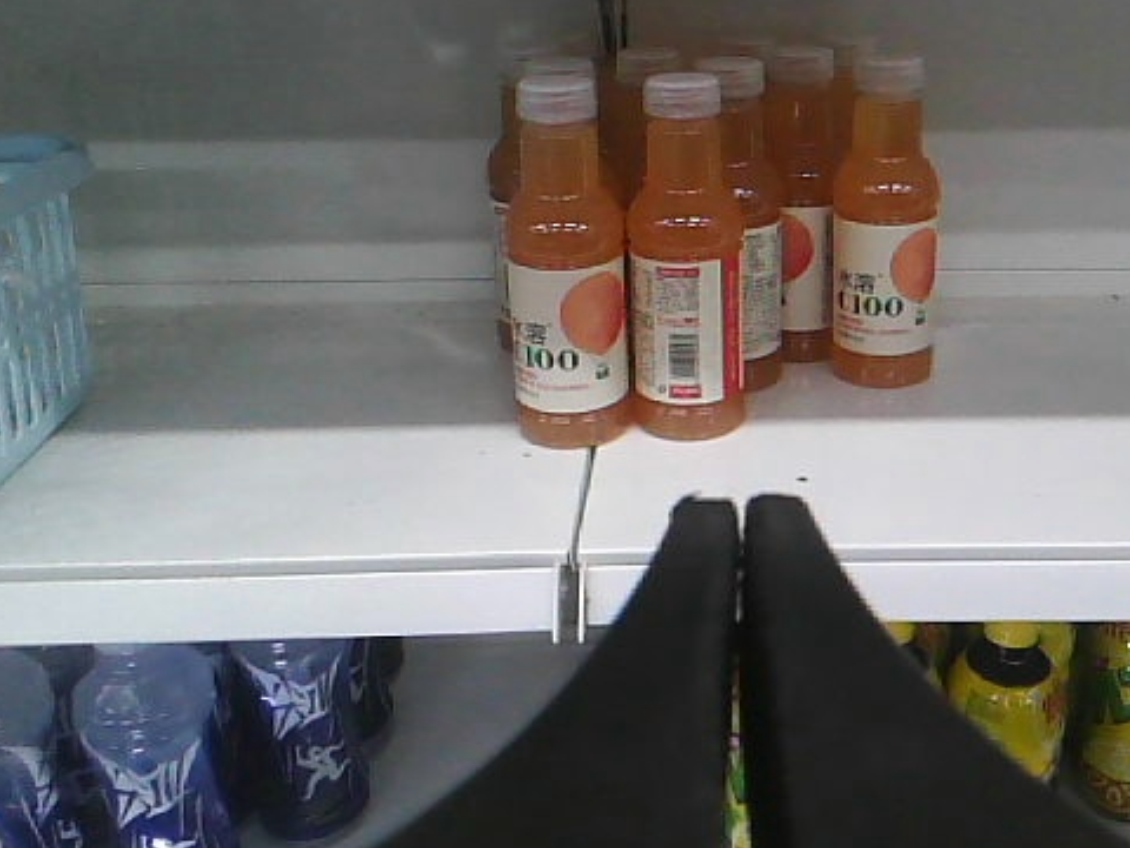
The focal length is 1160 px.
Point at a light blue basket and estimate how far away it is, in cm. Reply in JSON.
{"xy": [36, 309], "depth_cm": 61.9}
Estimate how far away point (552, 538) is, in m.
0.556
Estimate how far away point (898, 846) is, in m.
0.062
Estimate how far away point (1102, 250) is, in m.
0.862
